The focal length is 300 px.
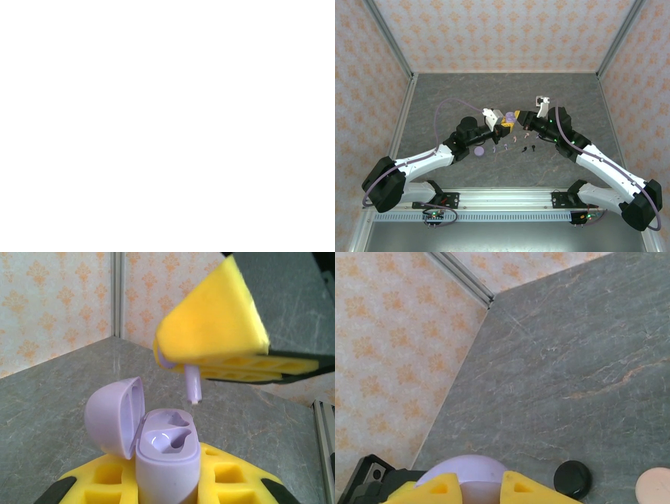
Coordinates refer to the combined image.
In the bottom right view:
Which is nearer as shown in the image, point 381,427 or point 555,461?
point 555,461

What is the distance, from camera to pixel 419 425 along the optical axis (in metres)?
0.786

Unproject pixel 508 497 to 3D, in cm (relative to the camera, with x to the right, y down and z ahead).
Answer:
(0.1, 3.0, 7.5)

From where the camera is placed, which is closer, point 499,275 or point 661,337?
point 661,337

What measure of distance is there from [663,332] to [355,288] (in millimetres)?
644

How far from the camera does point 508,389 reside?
0.586 meters

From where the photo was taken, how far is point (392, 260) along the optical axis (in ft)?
2.428

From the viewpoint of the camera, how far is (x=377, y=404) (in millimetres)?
715

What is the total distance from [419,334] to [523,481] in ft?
2.472

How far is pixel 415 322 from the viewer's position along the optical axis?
2.559ft

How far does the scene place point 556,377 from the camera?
1.676ft

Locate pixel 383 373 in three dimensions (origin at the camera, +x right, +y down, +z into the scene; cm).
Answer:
(-29.7, -1.1, 72.6)

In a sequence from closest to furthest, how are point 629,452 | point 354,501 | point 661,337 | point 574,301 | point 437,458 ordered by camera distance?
point 354,501, point 629,452, point 661,337, point 574,301, point 437,458

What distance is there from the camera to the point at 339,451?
0.656m

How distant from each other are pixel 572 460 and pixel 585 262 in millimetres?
431

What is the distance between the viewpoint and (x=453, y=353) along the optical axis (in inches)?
33.73

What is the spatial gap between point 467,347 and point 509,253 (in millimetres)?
293
